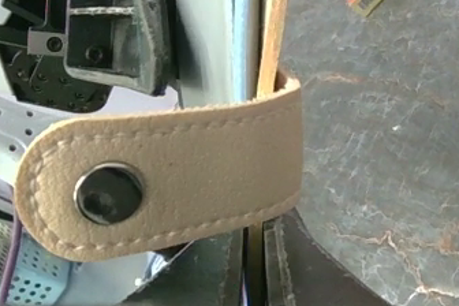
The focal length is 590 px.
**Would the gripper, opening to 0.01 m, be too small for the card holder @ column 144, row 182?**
Yes.

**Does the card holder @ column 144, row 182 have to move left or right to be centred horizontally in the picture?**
Right.

